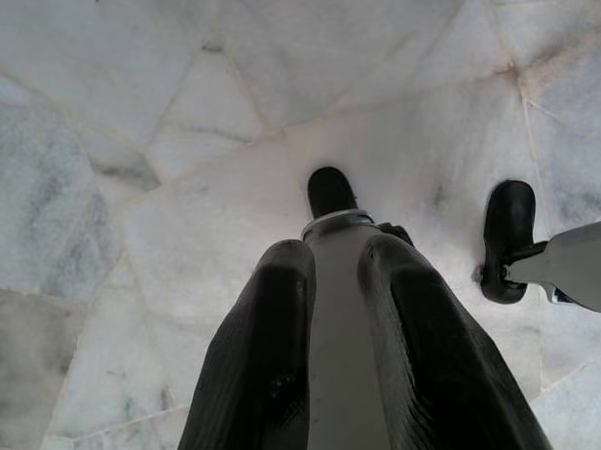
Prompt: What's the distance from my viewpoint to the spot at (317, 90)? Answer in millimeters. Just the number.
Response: 608

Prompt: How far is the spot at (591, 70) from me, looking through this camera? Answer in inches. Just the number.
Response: 23.0

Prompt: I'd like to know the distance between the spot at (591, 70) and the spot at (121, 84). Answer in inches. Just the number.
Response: 28.4

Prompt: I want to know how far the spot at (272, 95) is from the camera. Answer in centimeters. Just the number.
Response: 61.3

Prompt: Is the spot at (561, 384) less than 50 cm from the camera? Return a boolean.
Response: False

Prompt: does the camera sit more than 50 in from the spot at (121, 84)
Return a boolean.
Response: False

